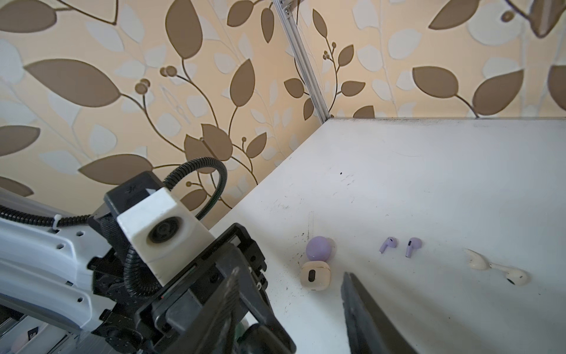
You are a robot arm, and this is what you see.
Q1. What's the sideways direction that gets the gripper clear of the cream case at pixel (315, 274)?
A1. left

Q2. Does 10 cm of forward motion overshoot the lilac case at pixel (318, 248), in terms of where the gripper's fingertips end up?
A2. no

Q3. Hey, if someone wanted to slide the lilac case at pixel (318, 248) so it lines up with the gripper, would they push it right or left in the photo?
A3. left

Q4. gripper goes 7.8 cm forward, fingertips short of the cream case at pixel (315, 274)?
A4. yes

